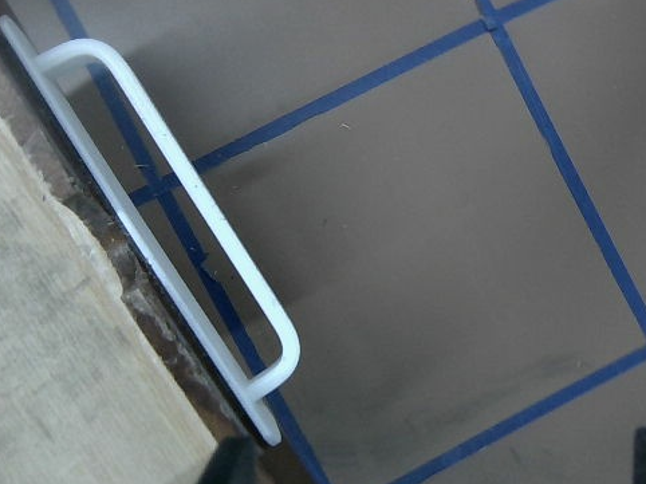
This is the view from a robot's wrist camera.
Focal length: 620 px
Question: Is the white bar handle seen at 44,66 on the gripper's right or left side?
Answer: Left

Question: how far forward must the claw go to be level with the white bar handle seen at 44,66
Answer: 4.0 inches

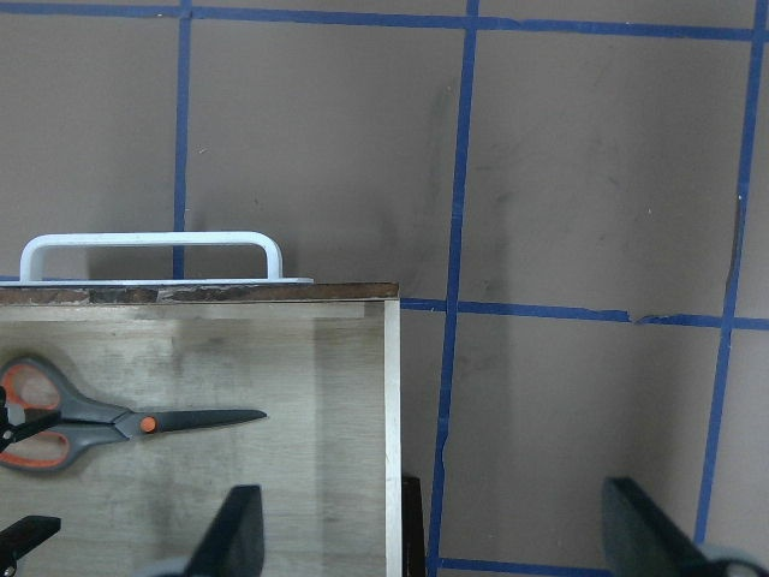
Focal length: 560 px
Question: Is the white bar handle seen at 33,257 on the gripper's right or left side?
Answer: Left

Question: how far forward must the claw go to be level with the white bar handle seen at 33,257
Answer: 8.3 inches

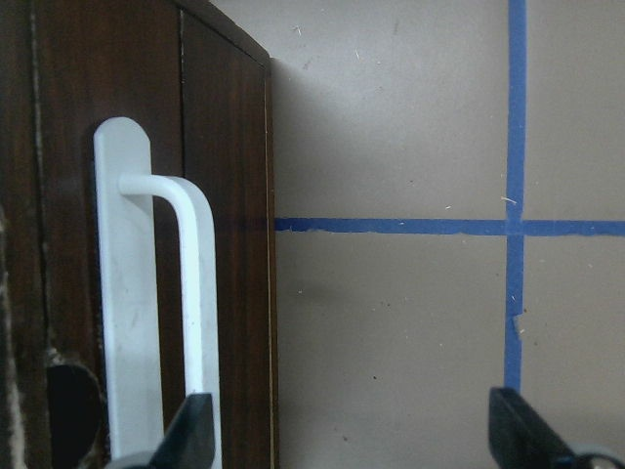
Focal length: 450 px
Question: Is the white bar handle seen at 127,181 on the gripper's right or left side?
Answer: Left

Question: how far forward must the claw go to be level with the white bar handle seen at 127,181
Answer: 0.5 inches

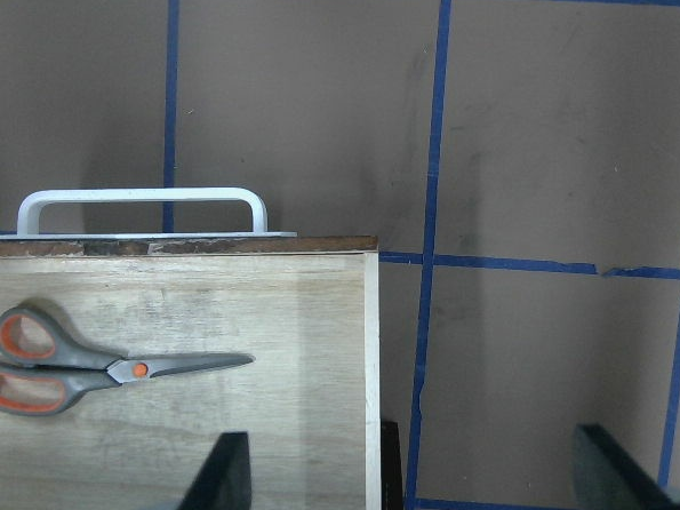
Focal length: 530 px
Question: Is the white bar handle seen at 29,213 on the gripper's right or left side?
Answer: Left

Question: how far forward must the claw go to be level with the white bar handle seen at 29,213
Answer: 8.2 inches

